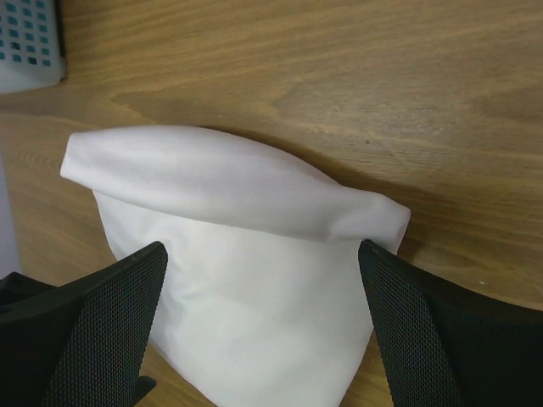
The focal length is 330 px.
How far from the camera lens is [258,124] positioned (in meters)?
0.21

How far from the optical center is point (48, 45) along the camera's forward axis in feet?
1.08

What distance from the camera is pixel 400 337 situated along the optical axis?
102 mm

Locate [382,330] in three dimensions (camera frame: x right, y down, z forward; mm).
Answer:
(39, 45, 118)

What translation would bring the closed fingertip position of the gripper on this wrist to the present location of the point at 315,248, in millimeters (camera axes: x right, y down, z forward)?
(29, 4, 33)

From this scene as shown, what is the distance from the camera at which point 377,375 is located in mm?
198

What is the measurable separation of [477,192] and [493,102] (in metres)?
0.04

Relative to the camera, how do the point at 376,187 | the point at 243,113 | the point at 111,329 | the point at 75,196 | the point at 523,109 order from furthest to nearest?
the point at 75,196 → the point at 243,113 → the point at 376,187 → the point at 523,109 → the point at 111,329

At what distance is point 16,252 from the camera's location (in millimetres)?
628

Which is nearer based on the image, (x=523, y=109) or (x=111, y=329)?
(x=111, y=329)

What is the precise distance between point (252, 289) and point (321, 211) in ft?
0.25

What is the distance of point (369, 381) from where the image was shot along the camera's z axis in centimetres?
20.2

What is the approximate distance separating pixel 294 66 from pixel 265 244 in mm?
105

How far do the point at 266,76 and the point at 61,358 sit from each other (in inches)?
7.00

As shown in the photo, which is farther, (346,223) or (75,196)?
(75,196)

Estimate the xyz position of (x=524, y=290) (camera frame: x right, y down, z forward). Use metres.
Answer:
(0.111, 0.038, 0.146)

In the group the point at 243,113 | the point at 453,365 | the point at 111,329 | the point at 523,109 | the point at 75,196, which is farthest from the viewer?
the point at 75,196

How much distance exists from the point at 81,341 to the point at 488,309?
97 mm

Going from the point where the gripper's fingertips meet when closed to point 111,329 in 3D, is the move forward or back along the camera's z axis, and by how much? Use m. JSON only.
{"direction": "back", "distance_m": 0.050}

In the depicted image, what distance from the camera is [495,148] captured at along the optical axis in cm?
14.2

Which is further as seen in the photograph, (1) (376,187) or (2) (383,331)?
(1) (376,187)

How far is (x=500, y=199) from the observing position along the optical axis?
0.14 m

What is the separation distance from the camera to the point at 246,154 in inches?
7.20

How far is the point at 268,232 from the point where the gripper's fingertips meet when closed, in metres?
0.04

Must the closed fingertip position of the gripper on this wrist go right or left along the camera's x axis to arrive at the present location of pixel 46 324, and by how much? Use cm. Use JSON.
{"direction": "left", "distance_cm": 4.3}

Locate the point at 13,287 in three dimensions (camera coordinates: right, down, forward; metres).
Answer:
(-0.217, 0.069, 0.274)

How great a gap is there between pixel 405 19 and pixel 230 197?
12.0cm
